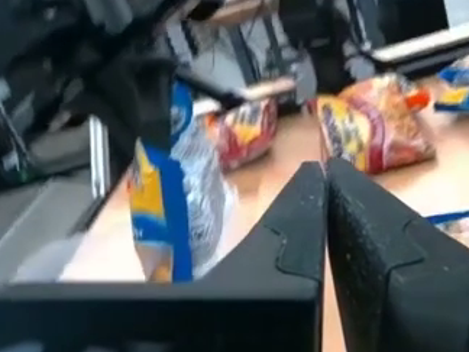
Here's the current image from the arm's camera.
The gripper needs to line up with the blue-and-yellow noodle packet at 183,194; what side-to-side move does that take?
left by 2.4 inches

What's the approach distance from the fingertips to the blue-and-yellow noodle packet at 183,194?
5.4 inches

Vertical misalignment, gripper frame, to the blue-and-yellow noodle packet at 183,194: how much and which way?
down by 3.3 inches

